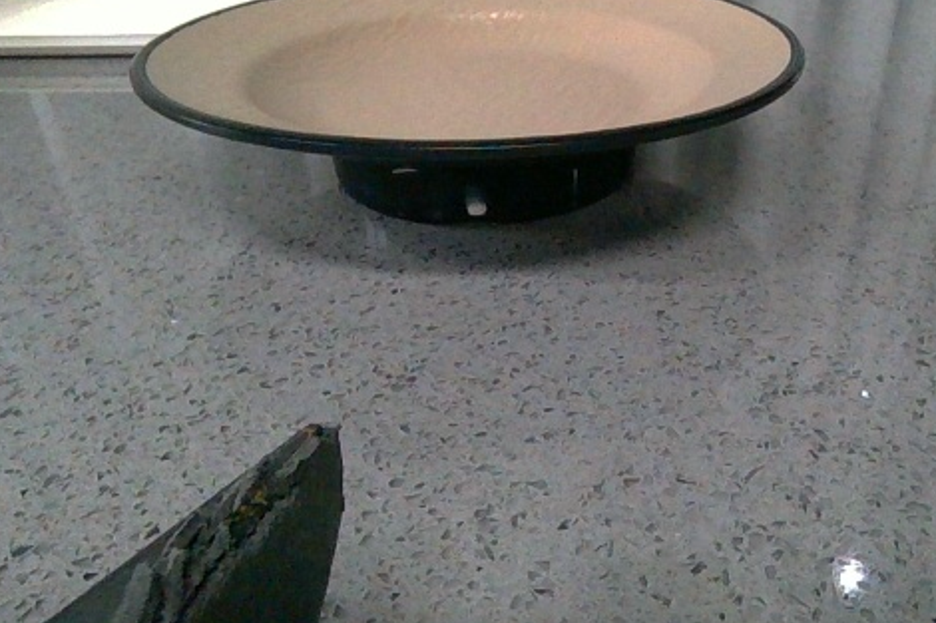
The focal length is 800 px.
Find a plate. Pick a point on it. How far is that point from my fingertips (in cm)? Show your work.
Where the fingertips would meet: pixel (644, 450), depth ≈ 10.0 cm
Plate: pixel (472, 64), depth ≈ 34.3 cm
Ahead = object depth - fingertip depth = 34.3 - 10.0 = 24.3 cm
Right of the fingertips ≈ -5.5 cm
Down from the fingertips ≈ -11.2 cm
Total distance = sqrt(ahead^2 + right^2 + down^2) = sqrt(24.3^2 + (-5.5)^2 + (-11.2)^2) = 27.3 cm
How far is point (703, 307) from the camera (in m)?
0.22
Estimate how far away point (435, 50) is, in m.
0.34
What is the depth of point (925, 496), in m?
0.16
